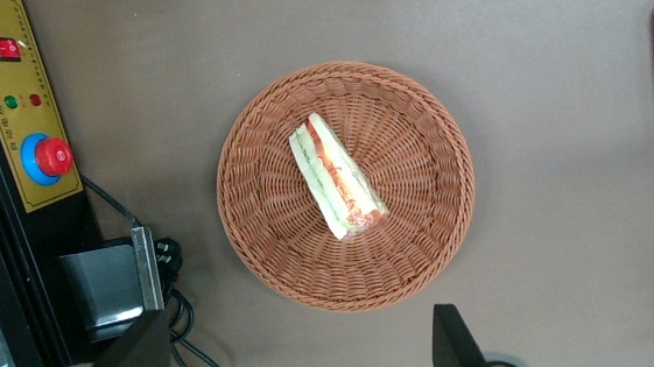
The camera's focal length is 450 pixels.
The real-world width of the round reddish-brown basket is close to 29 cm.
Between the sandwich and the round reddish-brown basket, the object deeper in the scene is the round reddish-brown basket.
